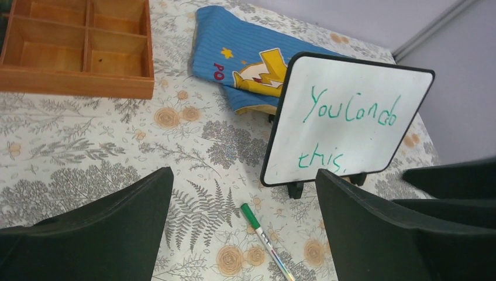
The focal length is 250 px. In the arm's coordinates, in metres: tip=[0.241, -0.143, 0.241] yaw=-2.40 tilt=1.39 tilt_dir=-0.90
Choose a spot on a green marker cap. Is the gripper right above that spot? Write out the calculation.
Green marker cap: at (245, 208)
Going straight down, the gripper lands at: (179, 234)
Offset right in the picture ~ 0.092 m
Offset up in the picture ~ 0.042 m
Picture right, in the arm's axes = (cos(yaw), sin(yaw)) = (cos(-2.40), sin(-2.40)) = (-0.737, -0.675)
Picture up, in the arm's axes = (-sin(yaw), cos(yaw)) = (0.675, -0.737)
Move = offset right * picture right + offset up * picture up = 0.092 * (-0.737, -0.675) + 0.042 * (0.675, -0.737) = (-0.039, -0.093) m
Goal = tip + move = (0.241, -0.143) + (-0.039, -0.093) = (0.202, -0.236) m
Length of the move = sqrt((-0.039)**2 + (-0.093)**2) = 0.101 m
Lined up (within 0.02 m)? 0.101 >= 0.02, so no
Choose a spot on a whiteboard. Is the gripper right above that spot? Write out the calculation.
Whiteboard: at (352, 99)
Going straight down, the gripper lands at: (179, 234)
Offset right in the picture ~ 0.206 m
Offset up in the picture ~ 0.185 m
Picture right, in the arm's axes = (cos(yaw), sin(yaw)) = (cos(-2.40), sin(-2.40)) = (-0.737, -0.675)
Picture up, in the arm's axes = (-sin(yaw), cos(yaw)) = (0.675, -0.737)
Move = offset right * picture right + offset up * picture up = 0.206 * (-0.737, -0.675) + 0.185 * (0.675, -0.737) = (-0.027, -0.275) m
Goal = tip + move = (0.241, -0.143) + (-0.027, -0.275) = (0.214, -0.418) m
Length of the move = sqrt((-0.027)**2 + (-0.275)**2) = 0.276 m
Lined up (within 0.02 m)? 0.276 >= 0.02, so no
